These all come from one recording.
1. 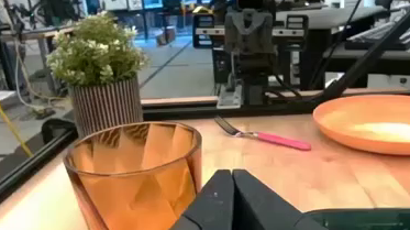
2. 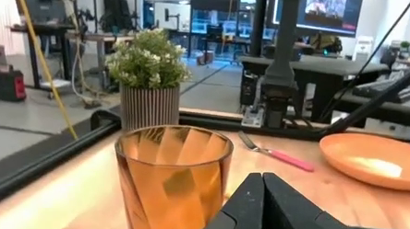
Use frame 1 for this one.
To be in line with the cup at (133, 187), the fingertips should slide 0.047 meters left.
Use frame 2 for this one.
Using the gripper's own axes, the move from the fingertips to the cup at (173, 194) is 0.050 meters left, 0.049 meters down and 0.080 meters forward.
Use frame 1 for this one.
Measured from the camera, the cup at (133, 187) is 0.198 meters away.
